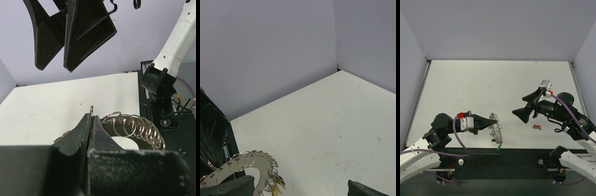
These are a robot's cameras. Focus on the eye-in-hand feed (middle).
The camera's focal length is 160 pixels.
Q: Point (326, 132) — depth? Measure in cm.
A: 59.8 centimetres.
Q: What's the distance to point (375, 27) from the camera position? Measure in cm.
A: 67.7 centimetres.
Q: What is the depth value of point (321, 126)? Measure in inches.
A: 24.6 inches.
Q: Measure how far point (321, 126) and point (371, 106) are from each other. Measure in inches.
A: 9.0 inches.
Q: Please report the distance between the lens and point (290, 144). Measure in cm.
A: 58.5 centimetres.
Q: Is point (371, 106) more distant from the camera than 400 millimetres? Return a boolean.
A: True
